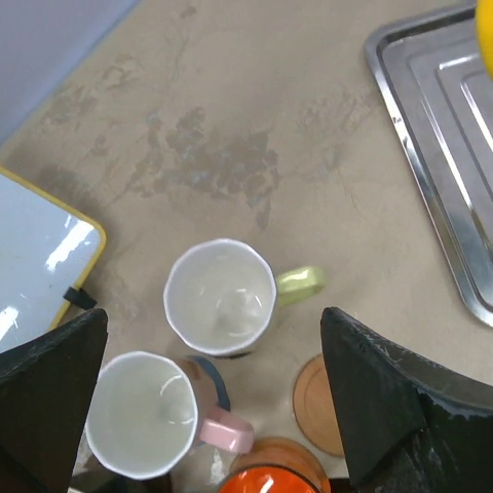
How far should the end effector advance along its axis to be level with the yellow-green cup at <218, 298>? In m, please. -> That'd be 0.139 m.
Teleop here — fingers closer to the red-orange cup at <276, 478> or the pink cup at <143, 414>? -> The red-orange cup is the nearer one.
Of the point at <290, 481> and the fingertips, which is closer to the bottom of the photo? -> The point at <290, 481> is nearer the bottom of the photo than the fingertips.
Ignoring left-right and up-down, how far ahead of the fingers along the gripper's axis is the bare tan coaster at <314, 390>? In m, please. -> Estimated 0.067 m.
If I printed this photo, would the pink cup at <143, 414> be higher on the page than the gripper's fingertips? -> No.
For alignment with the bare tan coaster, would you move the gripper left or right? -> Going by the photo, right.
